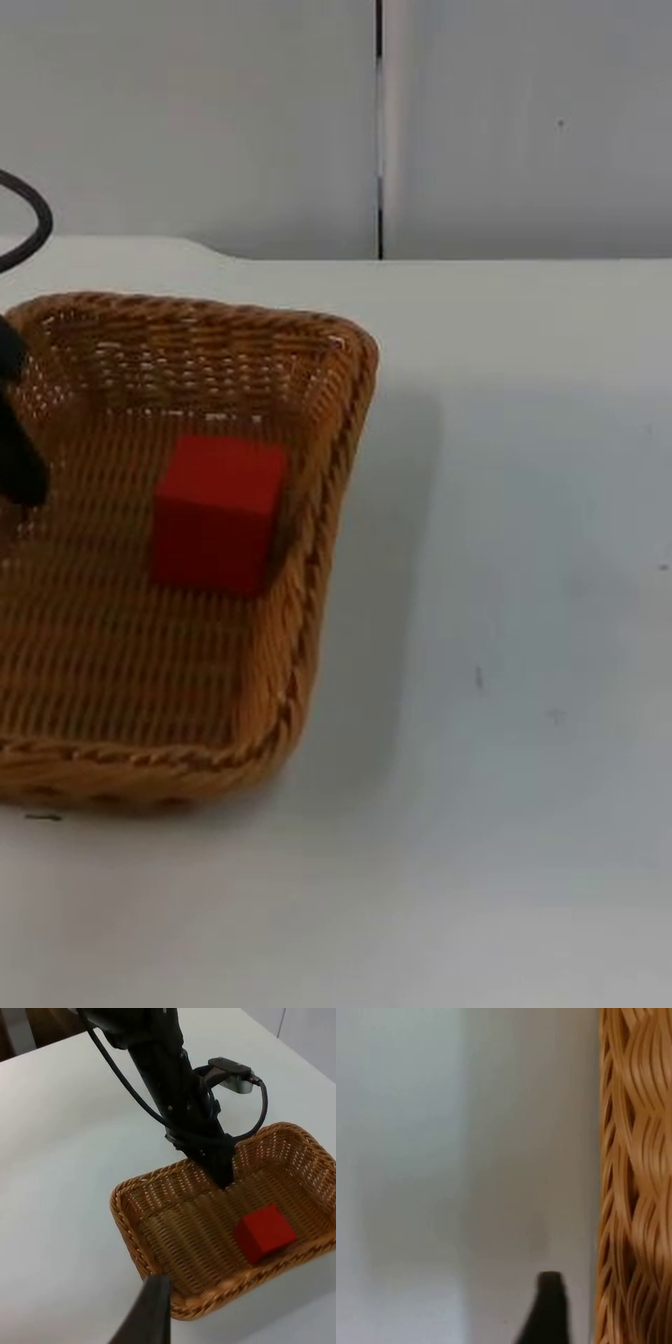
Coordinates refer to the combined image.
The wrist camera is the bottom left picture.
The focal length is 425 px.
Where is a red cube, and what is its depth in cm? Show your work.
Pixel: (263, 1233)
Endpoints: (239, 1245), (285, 1219)
Size in pixels = sqrt((285 - 239)^2 + (1245 - 1219)^2) = 53 px
Real size: about 6.6 cm
Depth = focal length * real size / size in pixels = 425 * 6.6 / 53 = 52.9 cm
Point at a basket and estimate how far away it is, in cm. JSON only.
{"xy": [191, 1305], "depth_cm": 47.1}
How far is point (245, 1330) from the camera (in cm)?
50.5
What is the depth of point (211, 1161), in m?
0.520
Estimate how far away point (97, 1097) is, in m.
0.726
